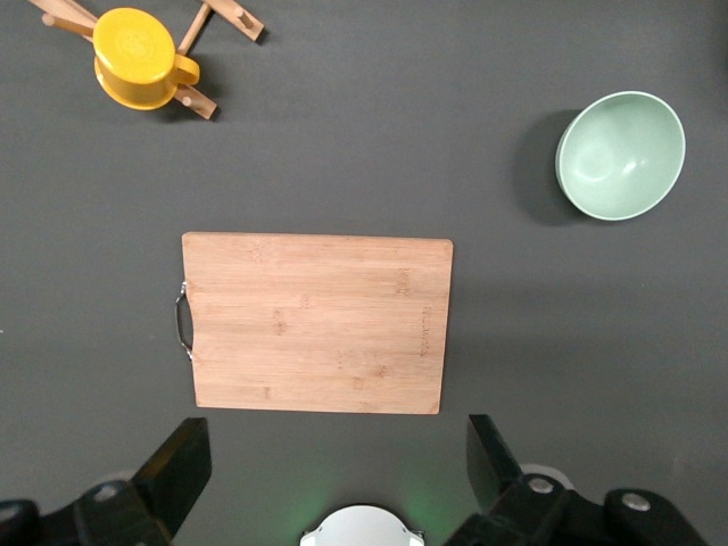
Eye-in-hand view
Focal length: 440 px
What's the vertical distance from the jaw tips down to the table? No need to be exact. approximately 40 centimeters
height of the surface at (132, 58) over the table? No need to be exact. approximately 11 centimeters
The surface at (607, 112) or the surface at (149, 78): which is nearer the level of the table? the surface at (607, 112)
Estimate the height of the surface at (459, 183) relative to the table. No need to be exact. approximately 0 centimeters
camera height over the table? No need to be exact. approximately 54 centimeters
